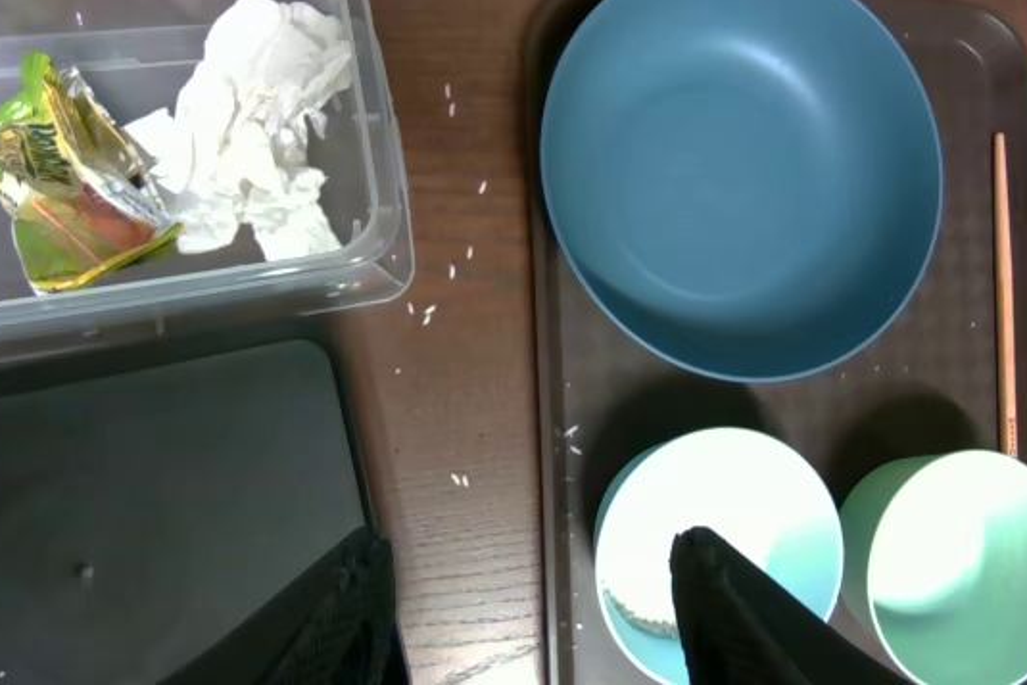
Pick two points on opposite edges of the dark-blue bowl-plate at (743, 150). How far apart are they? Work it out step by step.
True span ≈ 19.4 cm
Opposite edges: (544, 188), (941, 188)
Span in the image = 941 - 544 = 397 px
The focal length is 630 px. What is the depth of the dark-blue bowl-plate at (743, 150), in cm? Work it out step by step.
Depth = focal length × true span / span in the image = 630 × 19.4 / 397 = 30.8 cm
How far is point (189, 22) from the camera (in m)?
0.28
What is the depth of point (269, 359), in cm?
29.2
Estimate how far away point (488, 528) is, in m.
0.31
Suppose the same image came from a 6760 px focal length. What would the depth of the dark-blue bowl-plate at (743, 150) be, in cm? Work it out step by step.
Depth = focal length × true span / span in the image = 6760 × 19.4 / 397 = 330.3 cm
